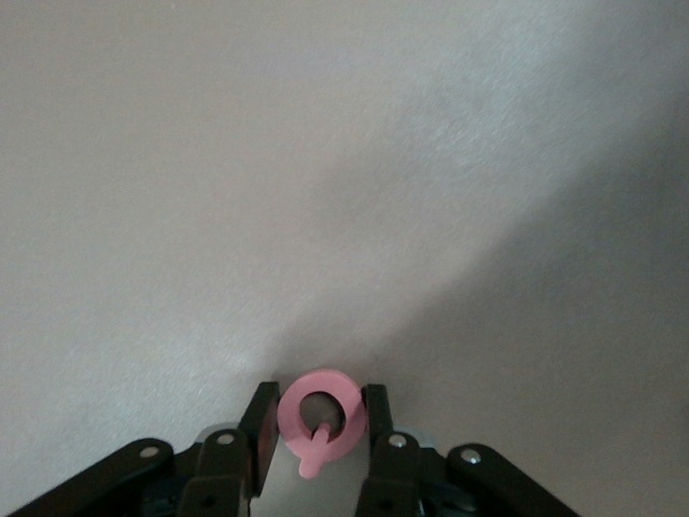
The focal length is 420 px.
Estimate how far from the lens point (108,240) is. Roughly 16.2 centimetres from the viewpoint.
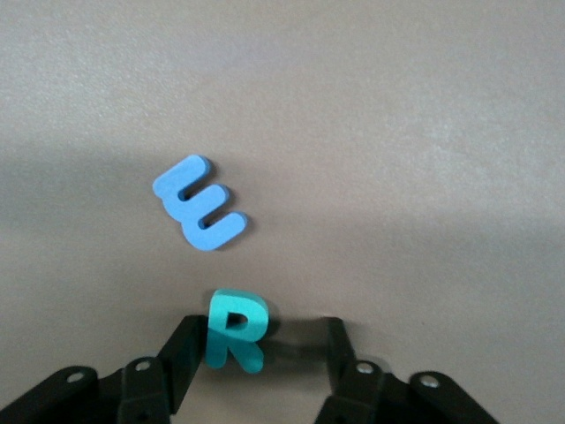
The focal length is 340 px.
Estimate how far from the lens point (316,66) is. Roughly 13.4 centimetres from the viewpoint.
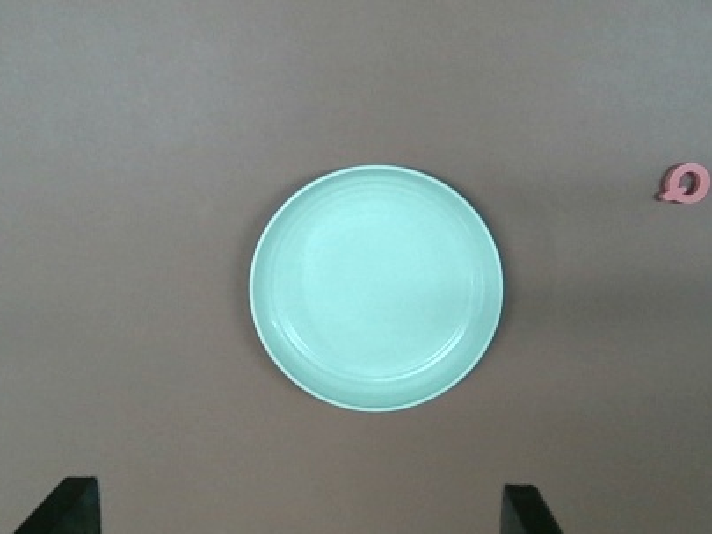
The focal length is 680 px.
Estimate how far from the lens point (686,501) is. Roughly 60.2 centimetres from the viewpoint.
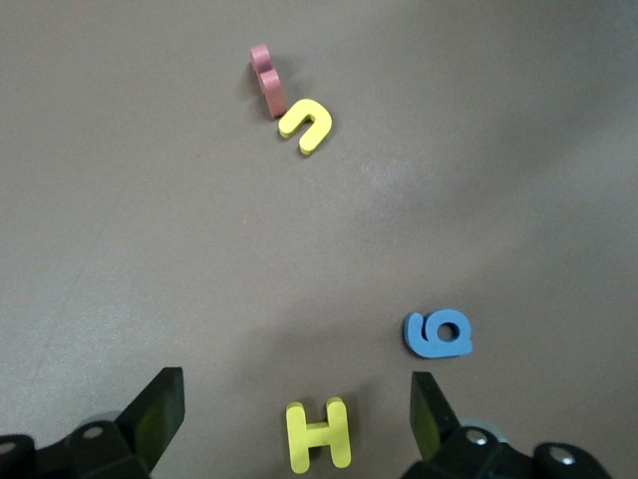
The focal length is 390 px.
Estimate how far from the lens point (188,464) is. Roughly 18.7 centimetres from the viewpoint.
